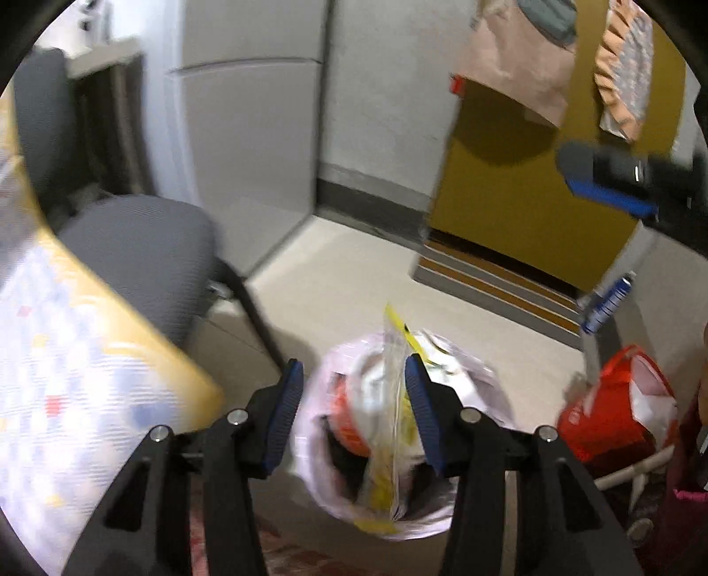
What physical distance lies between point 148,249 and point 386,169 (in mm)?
881

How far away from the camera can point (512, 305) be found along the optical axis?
84.8 centimetres

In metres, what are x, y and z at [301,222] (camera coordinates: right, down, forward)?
(-0.199, -0.290, 0.994)

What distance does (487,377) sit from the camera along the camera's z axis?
342 mm

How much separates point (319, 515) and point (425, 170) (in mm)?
1016

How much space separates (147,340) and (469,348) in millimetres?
765

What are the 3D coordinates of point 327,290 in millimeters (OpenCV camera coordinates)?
(-78, -26, 817)

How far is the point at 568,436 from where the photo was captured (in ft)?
1.566

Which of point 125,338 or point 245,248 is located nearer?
point 125,338

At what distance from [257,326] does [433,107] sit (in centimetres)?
82.4

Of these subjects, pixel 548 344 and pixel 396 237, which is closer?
pixel 548 344

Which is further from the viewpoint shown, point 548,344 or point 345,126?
point 345,126

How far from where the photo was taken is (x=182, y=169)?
1.438 feet

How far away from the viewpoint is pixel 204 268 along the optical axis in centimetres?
17.6

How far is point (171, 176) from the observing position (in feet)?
1.538

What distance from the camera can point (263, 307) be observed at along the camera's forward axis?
74.9 centimetres

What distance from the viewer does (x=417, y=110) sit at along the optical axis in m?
0.699

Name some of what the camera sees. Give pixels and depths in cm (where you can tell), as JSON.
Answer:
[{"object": "white trash bag", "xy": [460, 386]}, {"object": "yellow door", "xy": [531, 186], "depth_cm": 66.7}, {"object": "red bag", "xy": [615, 408]}]
